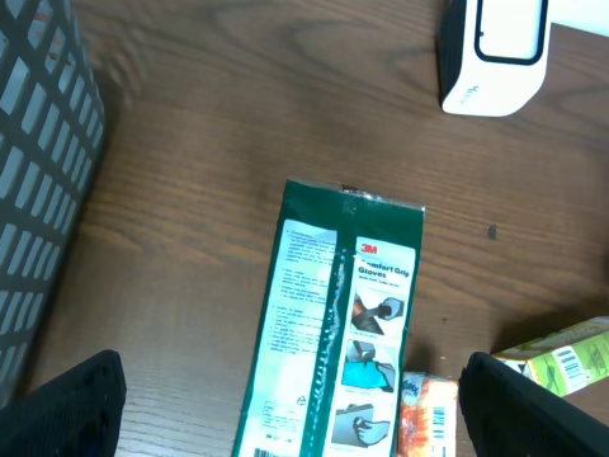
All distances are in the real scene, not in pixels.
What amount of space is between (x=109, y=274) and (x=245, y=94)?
21.5 cm

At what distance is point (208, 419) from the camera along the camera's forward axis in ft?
1.128

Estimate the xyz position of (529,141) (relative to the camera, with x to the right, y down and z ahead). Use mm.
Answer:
(248, -96, 461)

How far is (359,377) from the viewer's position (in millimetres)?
357

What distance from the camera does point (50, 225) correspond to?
27.4cm

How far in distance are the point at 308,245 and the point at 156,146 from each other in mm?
171

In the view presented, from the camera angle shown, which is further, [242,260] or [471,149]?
[471,149]

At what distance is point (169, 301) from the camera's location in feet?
1.172

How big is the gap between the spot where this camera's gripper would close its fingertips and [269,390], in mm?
271

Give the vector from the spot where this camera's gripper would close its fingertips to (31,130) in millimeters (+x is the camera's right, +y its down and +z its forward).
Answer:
(-141, -86, 117)

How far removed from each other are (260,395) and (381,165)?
246 mm

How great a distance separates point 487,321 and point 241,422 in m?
0.251

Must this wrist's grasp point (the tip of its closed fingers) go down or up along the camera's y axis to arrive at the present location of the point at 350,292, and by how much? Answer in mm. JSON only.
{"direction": "down", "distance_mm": 24}

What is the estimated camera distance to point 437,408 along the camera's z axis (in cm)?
33.0

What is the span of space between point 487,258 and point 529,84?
0.574ft

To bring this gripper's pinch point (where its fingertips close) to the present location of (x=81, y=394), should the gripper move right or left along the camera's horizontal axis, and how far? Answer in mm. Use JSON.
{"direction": "left", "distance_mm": 37}

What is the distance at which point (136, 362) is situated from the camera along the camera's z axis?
34.3cm

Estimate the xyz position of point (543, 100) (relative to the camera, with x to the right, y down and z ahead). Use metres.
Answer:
(0.271, -0.145, 0.475)

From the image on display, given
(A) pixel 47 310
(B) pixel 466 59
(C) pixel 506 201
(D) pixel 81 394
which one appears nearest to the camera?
(D) pixel 81 394

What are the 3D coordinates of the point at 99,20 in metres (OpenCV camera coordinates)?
(-0.204, -0.206, 0.399)

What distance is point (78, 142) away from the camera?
283 millimetres

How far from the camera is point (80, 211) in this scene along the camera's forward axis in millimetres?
359

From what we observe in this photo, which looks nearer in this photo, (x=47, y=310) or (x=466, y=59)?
(x=47, y=310)

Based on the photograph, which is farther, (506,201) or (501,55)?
(506,201)

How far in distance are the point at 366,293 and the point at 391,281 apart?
1.13 inches

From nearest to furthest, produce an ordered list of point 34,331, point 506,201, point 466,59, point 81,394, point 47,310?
point 81,394, point 34,331, point 47,310, point 466,59, point 506,201

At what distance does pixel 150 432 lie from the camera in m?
0.334
